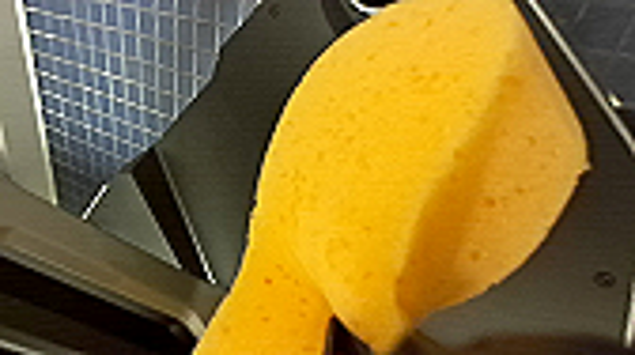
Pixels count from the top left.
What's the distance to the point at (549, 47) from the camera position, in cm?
17.9cm
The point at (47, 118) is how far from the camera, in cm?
97.3cm
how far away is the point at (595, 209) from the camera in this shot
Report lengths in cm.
18.0cm
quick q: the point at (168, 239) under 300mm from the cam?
no
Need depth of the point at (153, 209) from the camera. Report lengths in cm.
42.0cm
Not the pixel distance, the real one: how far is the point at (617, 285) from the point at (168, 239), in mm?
420mm
